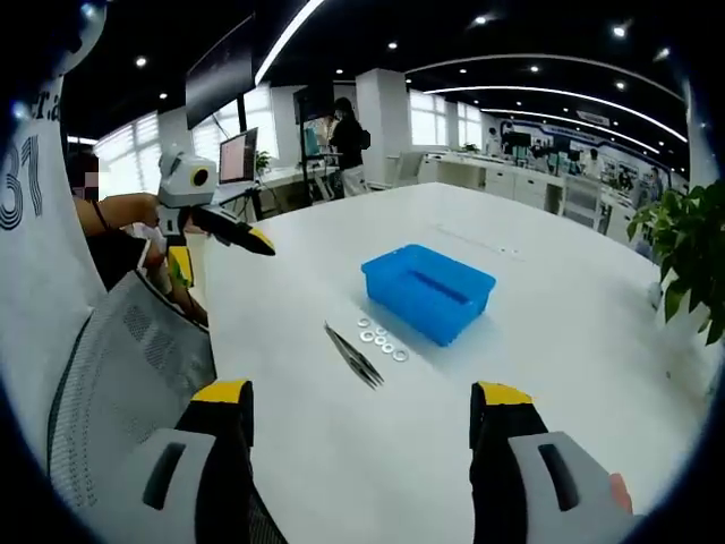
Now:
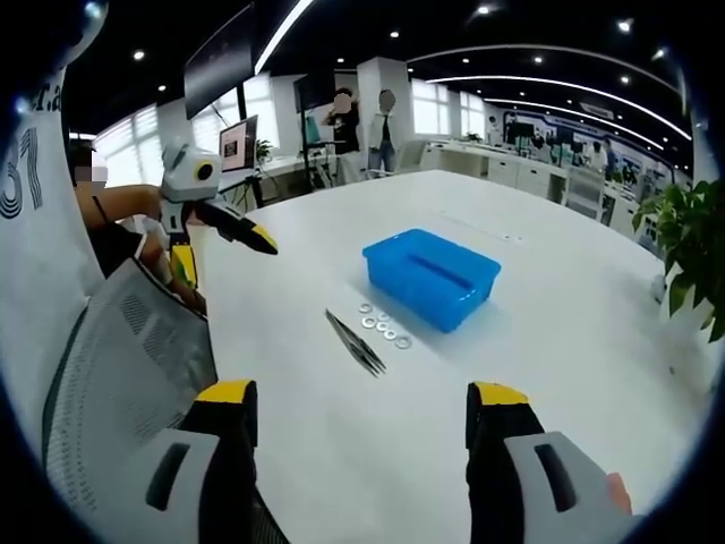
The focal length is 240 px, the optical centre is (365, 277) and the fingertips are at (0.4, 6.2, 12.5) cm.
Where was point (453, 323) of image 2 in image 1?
[449, 337]
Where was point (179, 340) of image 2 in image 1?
[178, 349]
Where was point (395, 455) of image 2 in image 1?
[394, 462]
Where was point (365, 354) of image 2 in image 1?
[363, 368]
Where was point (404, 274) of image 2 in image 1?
[402, 289]
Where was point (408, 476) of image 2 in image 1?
[407, 482]
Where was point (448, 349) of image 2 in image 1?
[444, 362]
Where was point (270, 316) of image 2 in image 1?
[270, 330]
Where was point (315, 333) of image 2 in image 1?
[314, 347]
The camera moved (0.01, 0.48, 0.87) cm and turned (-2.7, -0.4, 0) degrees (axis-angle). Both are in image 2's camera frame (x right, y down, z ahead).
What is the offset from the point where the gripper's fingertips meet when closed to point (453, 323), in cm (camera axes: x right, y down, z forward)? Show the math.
Same point in image 1: (449, 337)
Lens distortion: small
Without the rotation = (449, 337) rotated by (2.7, 0.4, 0) degrees = (450, 325)
Parallax in x = 450 - 453 = -3 px, too small to triangulate
Estimated depth ≈ 26.1 cm
Right of the camera ≈ 10.2 cm
Down from the camera ≈ 5.3 cm
From the fingertips = (right, down, depth) - fingertips = (10.2, 5.3, 26.1) - (0.4, 6.2, 12.5) = (9.8, -0.9, 13.6) cm
Is that point where the fingertips would close? no
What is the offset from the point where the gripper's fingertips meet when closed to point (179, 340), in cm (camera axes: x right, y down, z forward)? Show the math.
Same point in image 1: (178, 349)
Lens distortion: too large to triangulate
Estimated depth ≈ 23.0 cm
Right of the camera ≈ -23.7 cm
Down from the camera ≈ 8.1 cm
From the fingertips = (right, down, depth) - fingertips = (-23.7, 8.1, 23.0) - (0.4, 6.2, 12.5) = (-24.1, 1.9, 10.5) cm
Is that point where the fingertips would close? no
